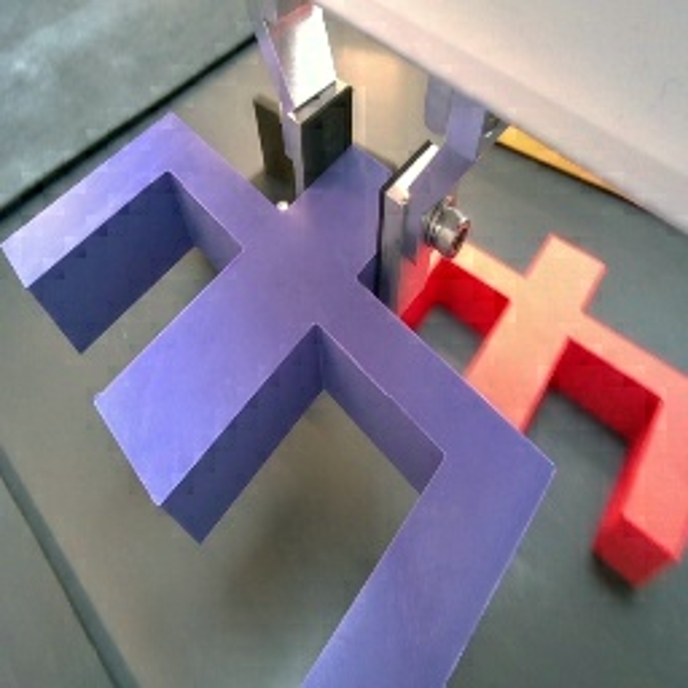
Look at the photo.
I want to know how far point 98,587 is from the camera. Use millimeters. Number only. 194
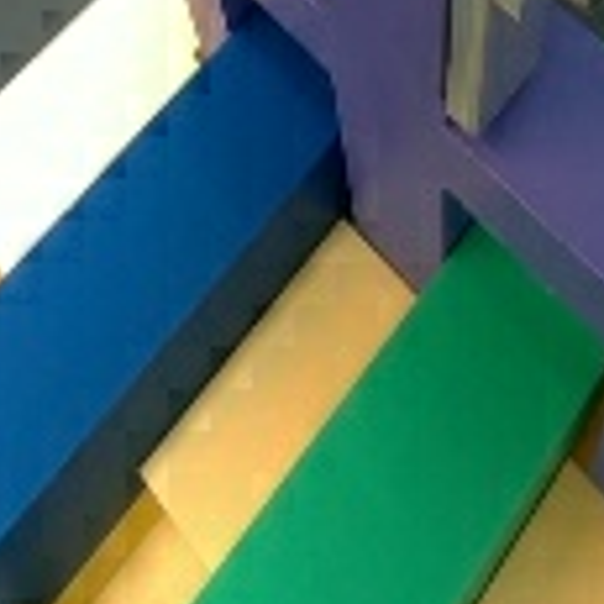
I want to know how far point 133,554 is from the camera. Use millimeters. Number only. 218
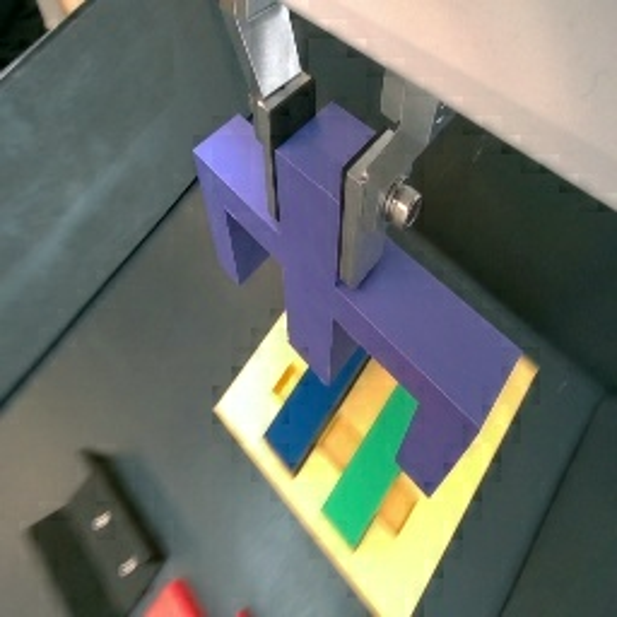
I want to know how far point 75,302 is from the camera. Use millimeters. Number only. 495
